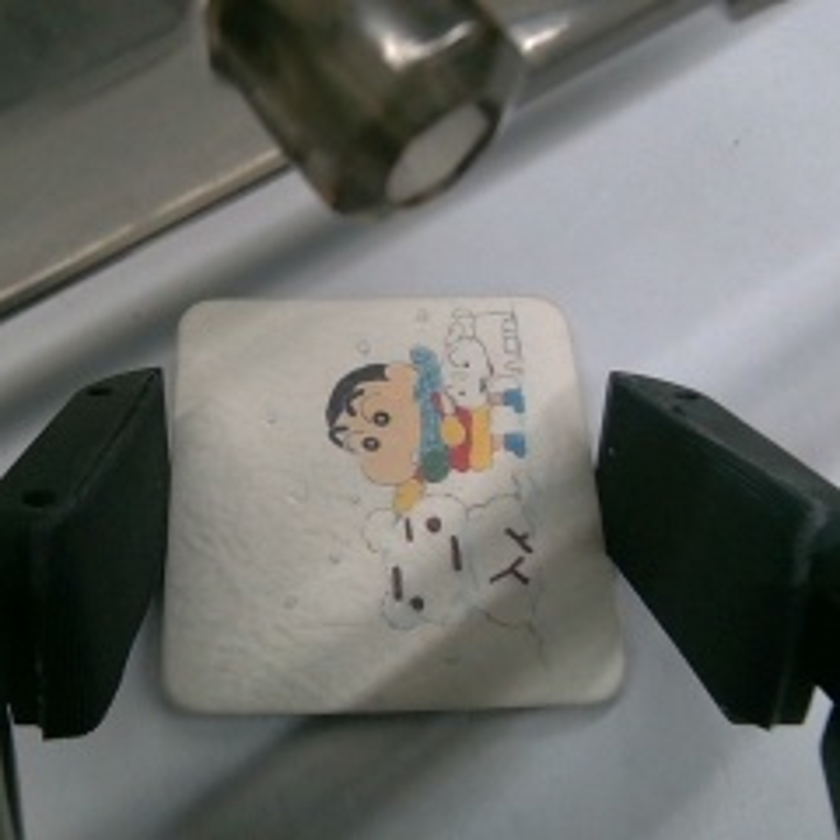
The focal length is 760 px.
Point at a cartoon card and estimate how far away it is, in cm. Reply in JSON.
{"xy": [390, 509], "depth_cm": 10.1}
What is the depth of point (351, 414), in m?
0.099
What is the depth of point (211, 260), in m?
0.121
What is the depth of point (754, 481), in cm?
7.0
